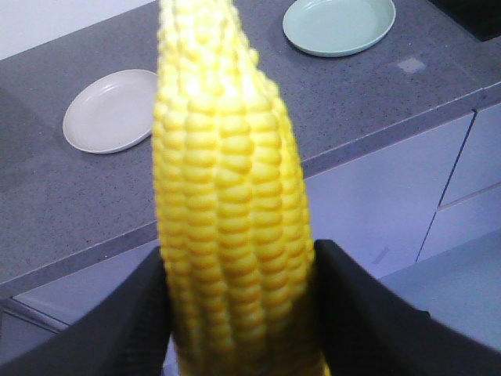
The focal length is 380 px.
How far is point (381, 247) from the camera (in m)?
0.950
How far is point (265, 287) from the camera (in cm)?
8.8
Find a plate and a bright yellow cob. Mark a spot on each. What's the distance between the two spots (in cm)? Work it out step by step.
Plate: at (324, 27), depth ≈ 71.4 cm
Bright yellow cob: at (233, 217), depth ≈ 9.0 cm
Offset across the image ≈ 31.5 cm
Depth offset = 71.4 - 9.0 = 62.4 cm
Straight-line distance = √(offset across the image² + depth offset²) = √(31.5² + 62.4²) = 69.9 cm
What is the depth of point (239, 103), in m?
0.091
